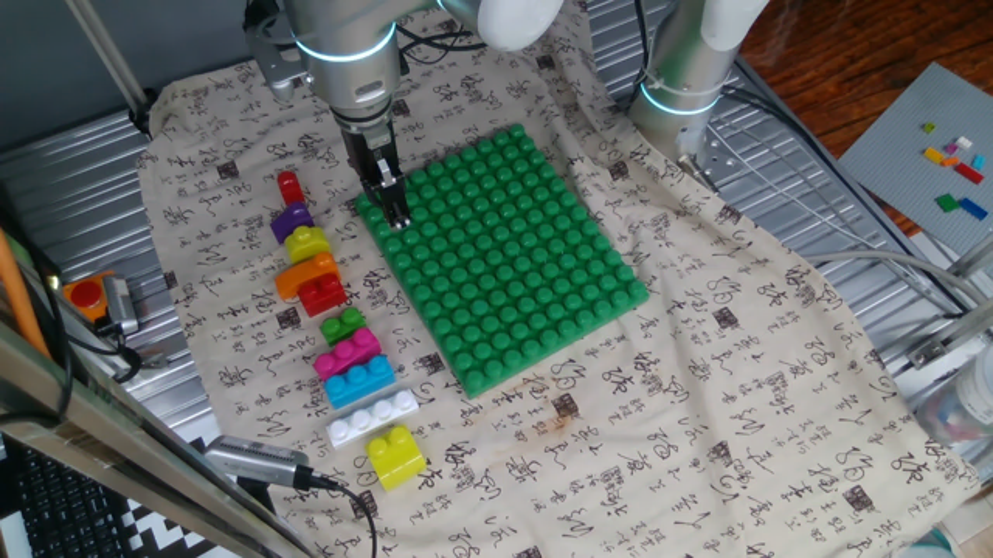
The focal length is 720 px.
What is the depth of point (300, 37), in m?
0.673
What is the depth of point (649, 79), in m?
1.066
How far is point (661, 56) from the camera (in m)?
1.016
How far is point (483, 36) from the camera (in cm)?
64.4
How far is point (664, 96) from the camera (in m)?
1.060
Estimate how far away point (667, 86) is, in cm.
104.1
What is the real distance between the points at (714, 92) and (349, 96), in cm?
58.3
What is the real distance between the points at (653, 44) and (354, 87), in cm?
50.6
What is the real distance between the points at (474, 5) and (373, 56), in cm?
12.5
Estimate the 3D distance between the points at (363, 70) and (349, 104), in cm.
4.9
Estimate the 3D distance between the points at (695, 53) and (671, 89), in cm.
7.7
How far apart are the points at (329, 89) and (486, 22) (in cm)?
18.8
